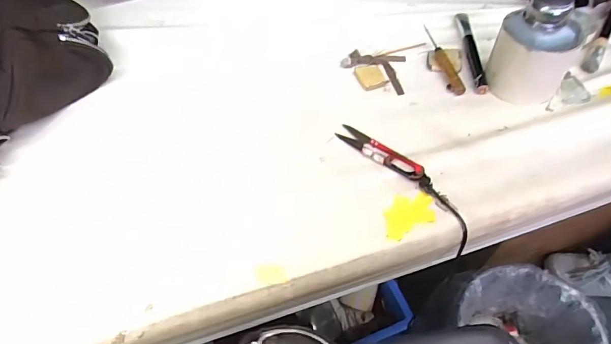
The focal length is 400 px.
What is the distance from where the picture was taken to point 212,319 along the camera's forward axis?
33.6 cm

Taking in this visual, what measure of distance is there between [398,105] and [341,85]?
0.072 meters

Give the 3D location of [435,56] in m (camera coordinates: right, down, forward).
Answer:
(0.155, -0.138, 0.481)

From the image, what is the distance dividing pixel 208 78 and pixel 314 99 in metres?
0.145

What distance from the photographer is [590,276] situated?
2.673 ft

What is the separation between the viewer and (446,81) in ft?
1.525

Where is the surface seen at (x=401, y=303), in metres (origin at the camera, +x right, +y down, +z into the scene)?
(0.192, 0.263, 0.811)

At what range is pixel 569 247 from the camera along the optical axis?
0.866 m

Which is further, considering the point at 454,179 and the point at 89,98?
the point at 89,98

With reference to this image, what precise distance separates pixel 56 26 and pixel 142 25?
0.439 feet

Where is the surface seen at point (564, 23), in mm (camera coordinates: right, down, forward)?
(253, -145, 394)

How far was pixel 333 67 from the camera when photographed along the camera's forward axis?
497 millimetres

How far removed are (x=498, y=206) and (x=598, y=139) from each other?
13.7 cm

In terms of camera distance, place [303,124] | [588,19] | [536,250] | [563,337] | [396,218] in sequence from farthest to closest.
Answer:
1. [536,250]
2. [563,337]
3. [588,19]
4. [303,124]
5. [396,218]

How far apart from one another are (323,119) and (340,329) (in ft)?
1.823

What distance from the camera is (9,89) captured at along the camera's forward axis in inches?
15.61

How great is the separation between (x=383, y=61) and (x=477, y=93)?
0.114 metres

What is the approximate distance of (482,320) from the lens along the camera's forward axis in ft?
2.641

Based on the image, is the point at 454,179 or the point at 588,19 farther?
the point at 588,19

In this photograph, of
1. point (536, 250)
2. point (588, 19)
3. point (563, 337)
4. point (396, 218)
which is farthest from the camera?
point (536, 250)

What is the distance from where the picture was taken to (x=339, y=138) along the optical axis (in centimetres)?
42.6

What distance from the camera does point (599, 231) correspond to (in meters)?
0.833

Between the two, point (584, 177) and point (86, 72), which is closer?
point (584, 177)
